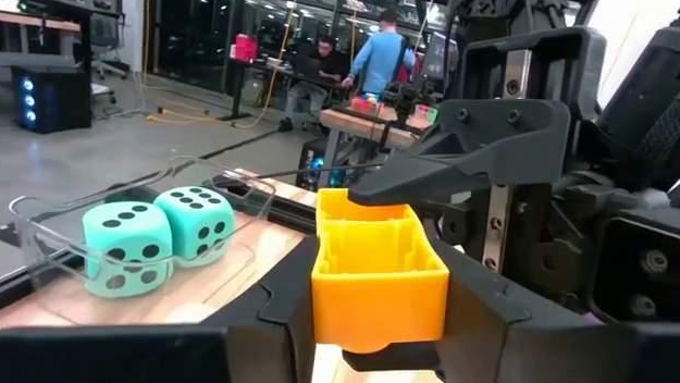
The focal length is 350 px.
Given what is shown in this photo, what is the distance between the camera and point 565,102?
13.5 cm

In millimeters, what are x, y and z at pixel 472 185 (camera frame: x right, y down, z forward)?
(48, -2, 128)

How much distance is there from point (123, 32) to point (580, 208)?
232.81 inches

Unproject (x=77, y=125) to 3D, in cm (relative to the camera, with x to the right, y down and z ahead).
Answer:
(-231.1, -58.0, 309.6)

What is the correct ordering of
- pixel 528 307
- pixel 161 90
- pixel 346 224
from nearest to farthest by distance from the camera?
1. pixel 528 307
2. pixel 346 224
3. pixel 161 90

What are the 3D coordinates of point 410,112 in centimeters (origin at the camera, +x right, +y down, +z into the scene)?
(36.7, -40.9, 182.7)

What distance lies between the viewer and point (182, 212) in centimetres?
42.9

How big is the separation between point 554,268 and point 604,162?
8.1 centimetres

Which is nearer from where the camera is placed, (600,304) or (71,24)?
(600,304)

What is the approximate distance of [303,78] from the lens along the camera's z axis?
13.202ft

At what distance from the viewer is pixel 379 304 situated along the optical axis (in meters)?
0.080

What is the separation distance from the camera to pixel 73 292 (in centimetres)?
37.3

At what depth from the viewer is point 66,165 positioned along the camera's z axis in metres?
2.476

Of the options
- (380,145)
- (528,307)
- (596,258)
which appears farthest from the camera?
(380,145)

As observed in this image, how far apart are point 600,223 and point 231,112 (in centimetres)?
485.8

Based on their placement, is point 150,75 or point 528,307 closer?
point 528,307

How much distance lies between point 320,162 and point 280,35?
2.979 m

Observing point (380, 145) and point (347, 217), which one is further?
point (380, 145)

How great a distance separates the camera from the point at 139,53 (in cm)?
494.9

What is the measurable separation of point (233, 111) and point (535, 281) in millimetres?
4711

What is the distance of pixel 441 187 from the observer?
124mm

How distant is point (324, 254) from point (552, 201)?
4.38 inches

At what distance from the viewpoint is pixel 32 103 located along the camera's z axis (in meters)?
2.780
